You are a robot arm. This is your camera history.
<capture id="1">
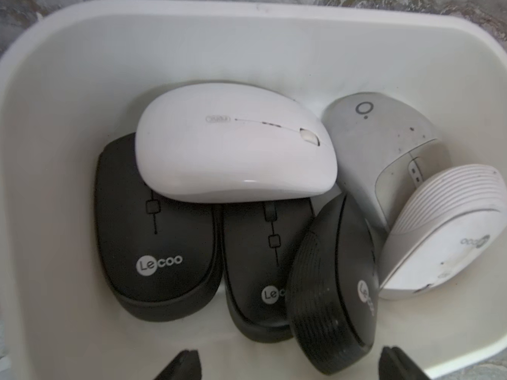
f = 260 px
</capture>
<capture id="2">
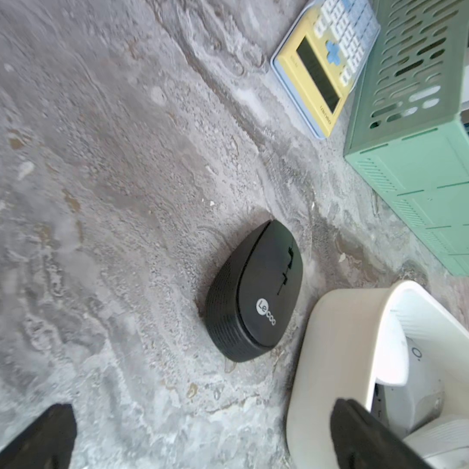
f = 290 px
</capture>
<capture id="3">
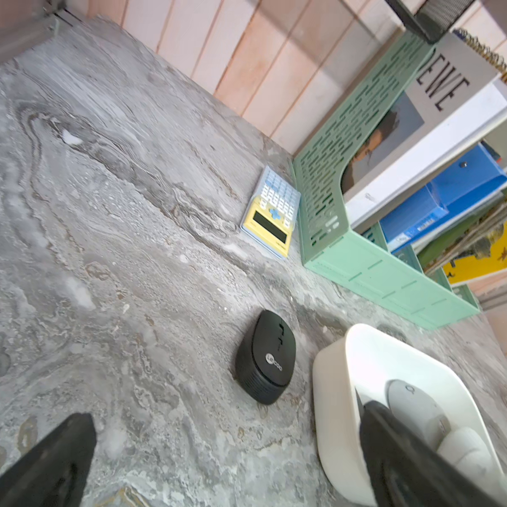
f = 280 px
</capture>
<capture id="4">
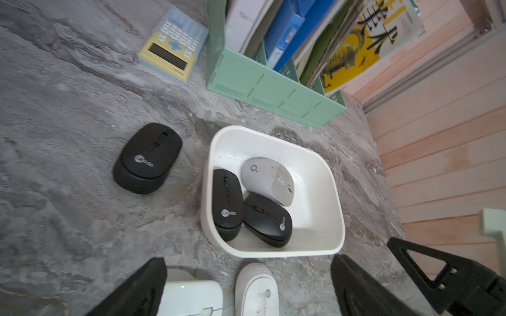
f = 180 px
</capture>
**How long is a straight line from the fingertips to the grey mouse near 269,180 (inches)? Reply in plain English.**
The separation between the fingertips and the grey mouse near 269,180 measures 7.8 inches.

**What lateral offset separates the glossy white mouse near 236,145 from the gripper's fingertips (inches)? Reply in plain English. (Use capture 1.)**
The arm's lateral step to align the jaws with the glossy white mouse near 236,145 is 1.0 inches to the left.

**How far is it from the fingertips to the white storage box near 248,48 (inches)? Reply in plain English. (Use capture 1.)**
Distance from the claw tips to the white storage box near 248,48 is estimated at 4.9 inches.

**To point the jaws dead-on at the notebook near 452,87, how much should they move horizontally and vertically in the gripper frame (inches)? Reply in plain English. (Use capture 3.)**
The horizontal and vertical correction to target the notebook near 452,87 is 9.6 inches to the right and 4.1 inches up.

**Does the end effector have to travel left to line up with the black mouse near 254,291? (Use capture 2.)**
no

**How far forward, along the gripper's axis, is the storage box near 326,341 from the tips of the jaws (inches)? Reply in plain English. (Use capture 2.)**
The fingertips would come level with the storage box near 326,341 after a forward move of 3.8 inches.

